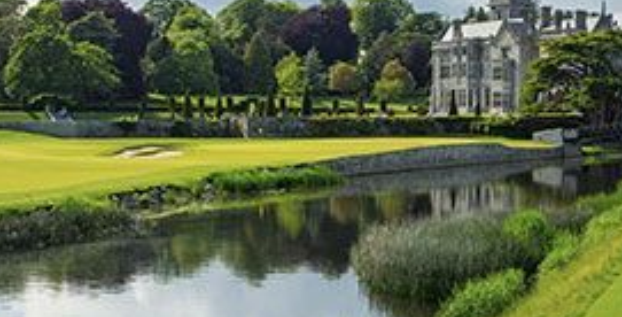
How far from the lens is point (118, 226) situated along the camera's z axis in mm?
37300

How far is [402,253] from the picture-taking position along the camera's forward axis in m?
26.1

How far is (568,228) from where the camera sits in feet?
105

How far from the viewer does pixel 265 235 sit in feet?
119

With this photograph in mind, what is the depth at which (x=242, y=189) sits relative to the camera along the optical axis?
50164 mm

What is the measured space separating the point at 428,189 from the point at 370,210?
10.3 metres

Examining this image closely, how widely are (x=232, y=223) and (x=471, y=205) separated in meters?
10.7

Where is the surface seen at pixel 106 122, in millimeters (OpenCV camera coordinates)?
(-13485, -2323, 81043)

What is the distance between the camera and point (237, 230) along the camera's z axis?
3751 centimetres

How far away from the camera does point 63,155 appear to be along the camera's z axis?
61.0 metres

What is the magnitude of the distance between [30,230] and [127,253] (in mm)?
3808

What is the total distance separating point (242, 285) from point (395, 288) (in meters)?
3.89

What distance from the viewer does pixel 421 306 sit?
23331mm

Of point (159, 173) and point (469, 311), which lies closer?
point (469, 311)

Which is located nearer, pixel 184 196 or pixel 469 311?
pixel 469 311

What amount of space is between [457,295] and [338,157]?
134 ft

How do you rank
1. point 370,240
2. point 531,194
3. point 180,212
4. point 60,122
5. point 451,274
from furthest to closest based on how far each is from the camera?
1. point 60,122
2. point 531,194
3. point 180,212
4. point 370,240
5. point 451,274

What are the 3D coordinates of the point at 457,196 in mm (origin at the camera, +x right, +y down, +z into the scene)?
(6132, 1577, 50112)

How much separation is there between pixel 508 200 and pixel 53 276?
76.7ft

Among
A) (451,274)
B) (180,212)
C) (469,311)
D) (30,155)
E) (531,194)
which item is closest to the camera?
(469,311)

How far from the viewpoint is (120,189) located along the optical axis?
43766 mm

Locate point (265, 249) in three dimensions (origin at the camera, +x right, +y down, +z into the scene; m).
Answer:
(-1.25, 2.48, 33.02)

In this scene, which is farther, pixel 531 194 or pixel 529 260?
pixel 531 194
